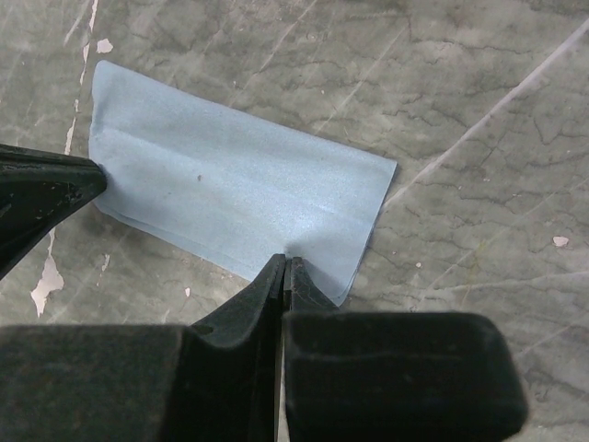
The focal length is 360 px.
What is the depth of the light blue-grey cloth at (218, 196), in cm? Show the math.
Actual span ≈ 6.7 cm
Endpoints: (198, 255), (247, 114)
Apparent span = √((247 - 198)² + (255 - 114)²) = 149 px
Depth = focal length · actual span / apparent span = 360 · 6.7 / 149 = 16.2 cm
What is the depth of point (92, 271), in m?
0.19
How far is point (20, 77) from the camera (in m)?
0.18
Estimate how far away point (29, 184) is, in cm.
13.7
